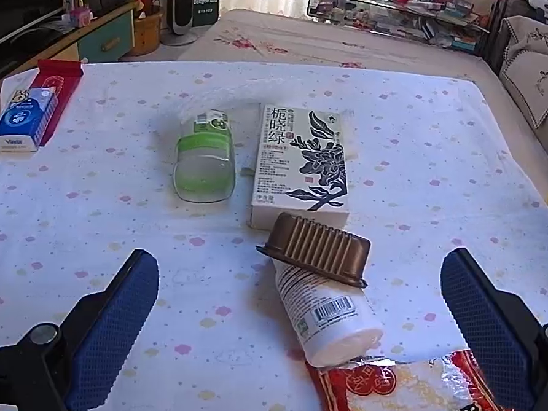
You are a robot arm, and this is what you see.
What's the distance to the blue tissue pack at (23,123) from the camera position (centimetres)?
I'd say 30.7cm.
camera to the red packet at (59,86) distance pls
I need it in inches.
It's about 15.0in away.
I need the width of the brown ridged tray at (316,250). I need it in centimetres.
I'd put it at 2.9cm.
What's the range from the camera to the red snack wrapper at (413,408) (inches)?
Approximately 6.8in.
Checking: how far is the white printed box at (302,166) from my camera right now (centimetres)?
Somewhere near 29.7cm.
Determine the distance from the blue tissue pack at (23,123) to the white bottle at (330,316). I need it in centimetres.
I get 33.7cm.
